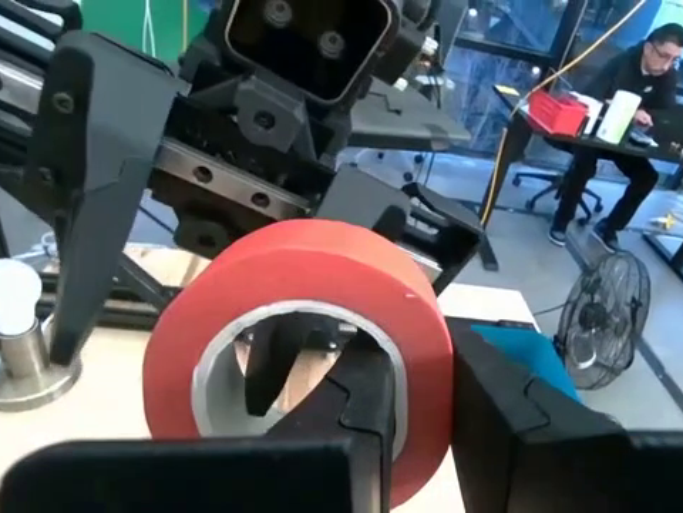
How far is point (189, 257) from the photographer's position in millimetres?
769

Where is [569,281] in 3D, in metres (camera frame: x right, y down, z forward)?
(1.317, 0.144, 2.570)

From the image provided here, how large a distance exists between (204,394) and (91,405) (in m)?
0.519

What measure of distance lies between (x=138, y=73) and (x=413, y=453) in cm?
11.8

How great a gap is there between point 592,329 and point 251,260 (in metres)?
1.909

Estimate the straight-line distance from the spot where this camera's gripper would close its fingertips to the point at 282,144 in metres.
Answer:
0.084

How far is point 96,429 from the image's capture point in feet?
1.662

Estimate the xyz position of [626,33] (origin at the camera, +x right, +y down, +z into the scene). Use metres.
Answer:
(2.008, -1.571, 3.100)

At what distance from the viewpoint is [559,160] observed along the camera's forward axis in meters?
3.534

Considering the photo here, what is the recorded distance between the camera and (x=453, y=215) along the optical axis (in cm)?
16.8

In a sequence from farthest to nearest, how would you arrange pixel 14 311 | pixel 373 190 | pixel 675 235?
pixel 675 235
pixel 14 311
pixel 373 190

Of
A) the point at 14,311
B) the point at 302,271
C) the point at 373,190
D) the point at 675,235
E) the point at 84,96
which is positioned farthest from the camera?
the point at 675,235

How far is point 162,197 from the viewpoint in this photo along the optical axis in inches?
6.75

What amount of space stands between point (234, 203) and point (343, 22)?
2.77 inches

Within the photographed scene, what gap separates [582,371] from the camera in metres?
1.738

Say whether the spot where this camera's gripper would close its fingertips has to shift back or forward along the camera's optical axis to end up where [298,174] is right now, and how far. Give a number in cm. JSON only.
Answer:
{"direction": "forward", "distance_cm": 5.7}

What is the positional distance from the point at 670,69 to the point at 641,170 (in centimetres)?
61.3

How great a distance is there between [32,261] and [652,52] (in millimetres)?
3181

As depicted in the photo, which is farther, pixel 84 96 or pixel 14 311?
pixel 14 311

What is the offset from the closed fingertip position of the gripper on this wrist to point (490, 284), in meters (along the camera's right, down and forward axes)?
(0.774, 0.129, 2.304)

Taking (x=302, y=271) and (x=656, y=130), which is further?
(x=656, y=130)

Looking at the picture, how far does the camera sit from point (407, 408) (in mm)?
86

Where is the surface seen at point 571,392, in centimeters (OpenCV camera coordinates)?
(29.4, 17.4, 56.9)

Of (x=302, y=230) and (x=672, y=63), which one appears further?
(x=672, y=63)

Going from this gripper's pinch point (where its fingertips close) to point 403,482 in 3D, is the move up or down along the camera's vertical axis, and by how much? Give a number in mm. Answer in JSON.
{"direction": "down", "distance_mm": 25}

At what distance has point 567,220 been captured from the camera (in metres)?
3.018

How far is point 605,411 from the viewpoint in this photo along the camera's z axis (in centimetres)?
177.6
